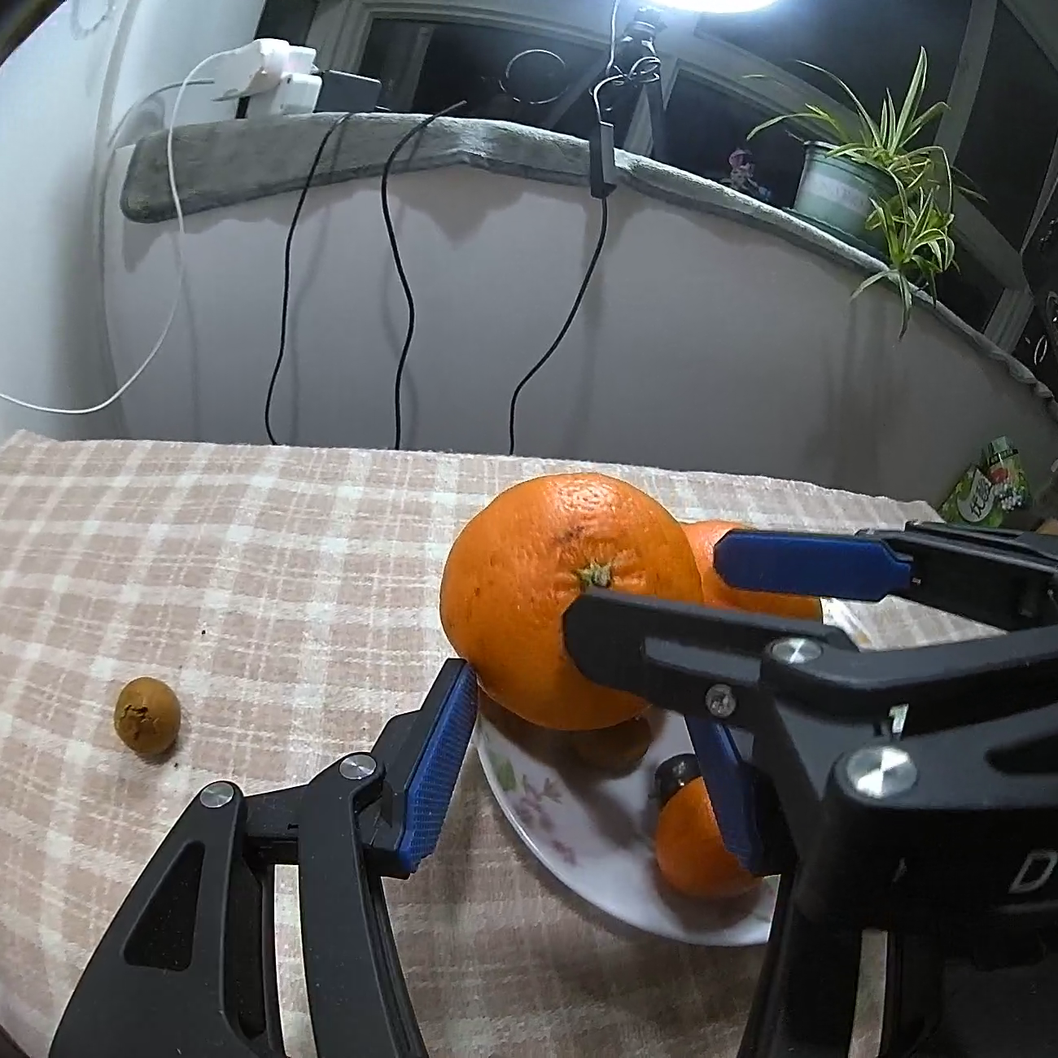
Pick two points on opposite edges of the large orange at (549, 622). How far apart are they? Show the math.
True size ≈ 6.5 cm
Opposite edges: (505, 706), (625, 482)
Apparent size = sqrt((625 - 505)^2 + (706 - 482)^2) = 254 px
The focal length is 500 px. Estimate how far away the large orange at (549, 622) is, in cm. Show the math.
Depth = focal length * true size / apparent size = 500 * 6.5 / 254 = 12.8 cm
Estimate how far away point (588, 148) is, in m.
0.30
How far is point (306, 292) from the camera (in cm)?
33.8
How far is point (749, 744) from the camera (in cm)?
8.0
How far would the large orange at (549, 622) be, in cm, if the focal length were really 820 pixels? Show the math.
Depth = focal length * true size / apparent size = 820 * 6.5 / 254 = 21.0 cm
